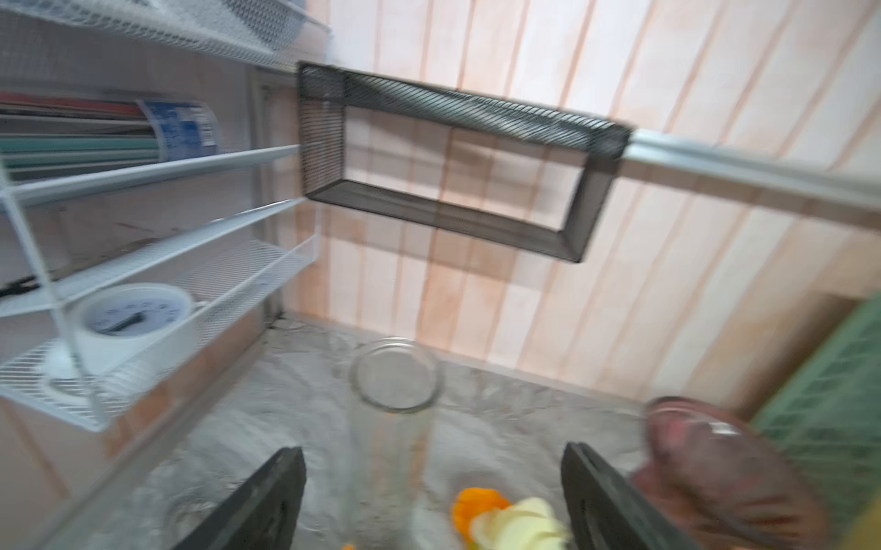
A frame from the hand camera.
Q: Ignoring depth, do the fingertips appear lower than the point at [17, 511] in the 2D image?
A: No.
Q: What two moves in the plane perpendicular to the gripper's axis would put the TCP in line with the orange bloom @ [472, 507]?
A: You'd move 4.0 cm right and 24.0 cm down.
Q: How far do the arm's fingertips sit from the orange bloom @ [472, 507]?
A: I'd put it at 27.0 cm.
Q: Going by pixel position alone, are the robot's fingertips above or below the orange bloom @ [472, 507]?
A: The robot's fingertips appear above the orange bloom @ [472, 507] in the photo.
